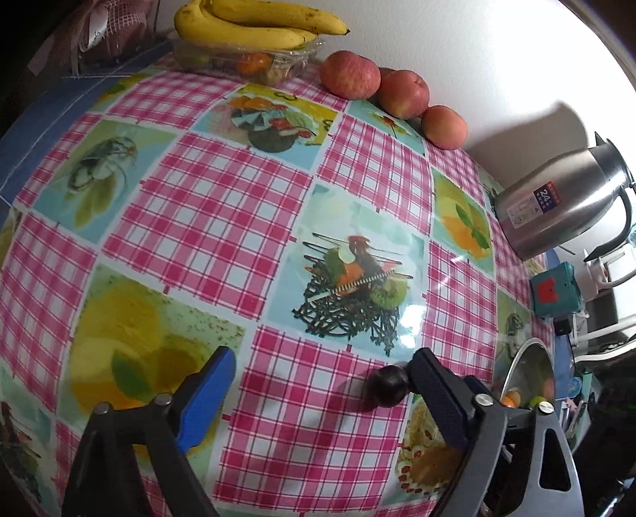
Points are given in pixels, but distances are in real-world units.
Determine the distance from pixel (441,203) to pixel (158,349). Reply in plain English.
Measured in 3D, the distance from pixel (441,203) to pixel (158,349) is 0.288 m.

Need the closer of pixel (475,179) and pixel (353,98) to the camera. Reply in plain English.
When pixel (475,179) and pixel (353,98) are compared by distance to the camera, the closer is pixel (353,98).

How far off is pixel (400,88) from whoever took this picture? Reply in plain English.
Relative to the camera, pixel (400,88) sits at a depth of 0.233 m.

